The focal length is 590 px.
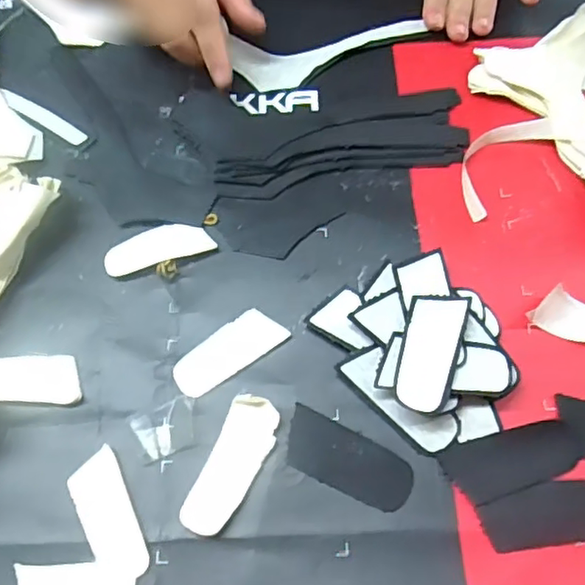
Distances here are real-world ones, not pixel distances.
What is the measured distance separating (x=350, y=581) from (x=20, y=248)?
0.884 ft

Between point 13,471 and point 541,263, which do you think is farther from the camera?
point 541,263

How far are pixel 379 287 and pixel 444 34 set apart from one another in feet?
0.720

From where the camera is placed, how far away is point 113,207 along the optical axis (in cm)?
39.1

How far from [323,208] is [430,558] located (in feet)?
0.710

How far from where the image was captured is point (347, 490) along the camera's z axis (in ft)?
1.062

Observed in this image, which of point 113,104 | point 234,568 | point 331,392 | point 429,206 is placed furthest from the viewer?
point 113,104

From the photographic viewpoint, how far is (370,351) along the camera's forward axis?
34.0cm

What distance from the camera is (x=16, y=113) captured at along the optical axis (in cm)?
42.1

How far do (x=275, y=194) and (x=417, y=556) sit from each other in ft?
0.763

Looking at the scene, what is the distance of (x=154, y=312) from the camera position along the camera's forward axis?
1.201 ft

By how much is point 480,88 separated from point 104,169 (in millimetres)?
267

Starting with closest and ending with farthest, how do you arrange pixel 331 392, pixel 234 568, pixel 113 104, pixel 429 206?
pixel 234 568 → pixel 331 392 → pixel 429 206 → pixel 113 104

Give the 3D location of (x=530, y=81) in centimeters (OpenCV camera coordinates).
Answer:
(16.7, -14.8, 41.5)

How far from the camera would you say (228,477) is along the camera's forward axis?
1.060 feet

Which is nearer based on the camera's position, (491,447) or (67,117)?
(491,447)

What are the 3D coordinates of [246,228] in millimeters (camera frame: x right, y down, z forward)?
(-30, -42, 384)

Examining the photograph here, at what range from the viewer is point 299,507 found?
12.59 inches

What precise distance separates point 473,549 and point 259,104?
31.7 cm

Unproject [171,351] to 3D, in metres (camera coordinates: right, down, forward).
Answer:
(-0.073, 0.035, 0.358)

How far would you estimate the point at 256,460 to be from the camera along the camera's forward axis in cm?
32.8

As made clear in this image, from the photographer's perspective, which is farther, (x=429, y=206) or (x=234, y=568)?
(x=429, y=206)

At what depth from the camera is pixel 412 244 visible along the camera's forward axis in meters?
0.377
